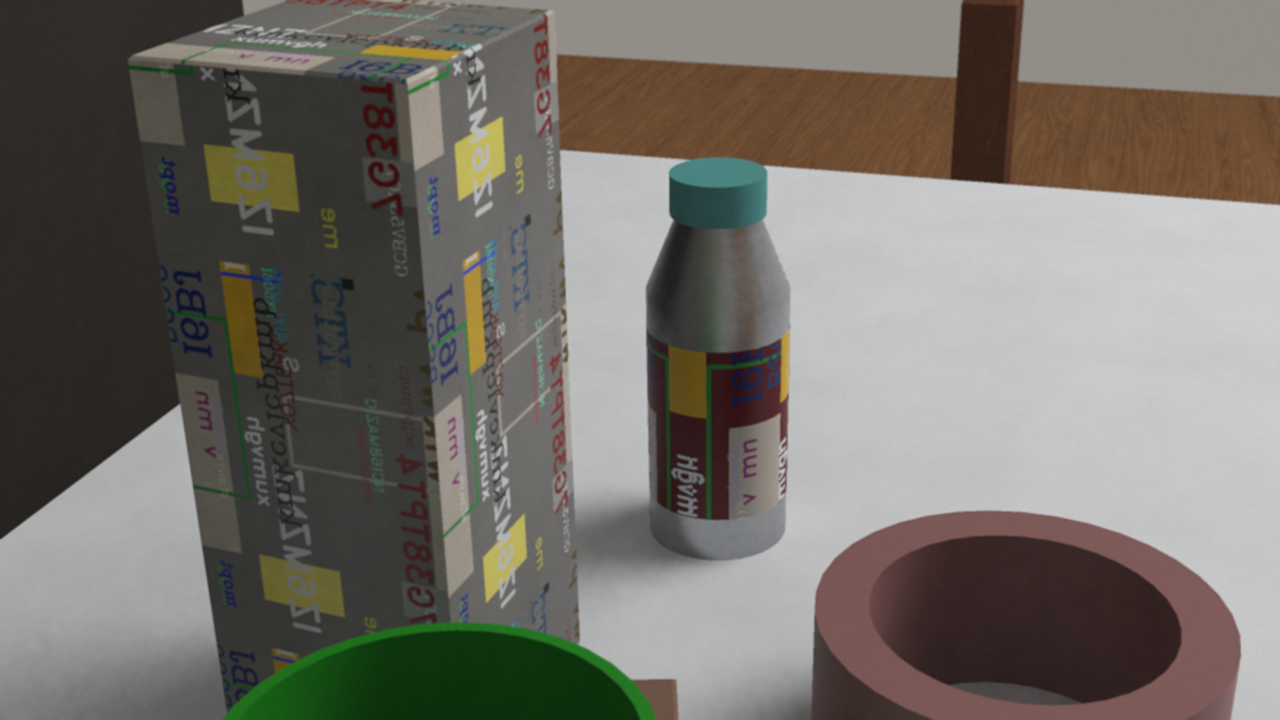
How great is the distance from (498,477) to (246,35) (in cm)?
12.0

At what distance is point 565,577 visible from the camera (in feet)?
1.45

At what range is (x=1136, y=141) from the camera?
4036 mm

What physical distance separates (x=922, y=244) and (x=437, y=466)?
46.4cm

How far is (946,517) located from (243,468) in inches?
7.49

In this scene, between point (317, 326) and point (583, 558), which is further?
point (583, 558)

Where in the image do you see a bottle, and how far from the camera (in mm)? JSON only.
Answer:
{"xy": [718, 367], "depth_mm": 488}

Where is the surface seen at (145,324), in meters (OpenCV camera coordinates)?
(-0.282, -0.020, 0.915)

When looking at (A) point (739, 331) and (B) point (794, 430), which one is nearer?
(A) point (739, 331)

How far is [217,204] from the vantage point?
0.36 meters

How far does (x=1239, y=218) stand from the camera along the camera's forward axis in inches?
31.71

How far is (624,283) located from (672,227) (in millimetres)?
250

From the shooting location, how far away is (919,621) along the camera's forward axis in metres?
0.44

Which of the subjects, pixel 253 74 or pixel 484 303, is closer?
pixel 253 74

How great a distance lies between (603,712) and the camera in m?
0.33

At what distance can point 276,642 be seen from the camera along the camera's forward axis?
1.324 ft

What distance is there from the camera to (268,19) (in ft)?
1.25

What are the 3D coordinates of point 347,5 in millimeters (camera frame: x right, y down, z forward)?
(-72, -87, 394)
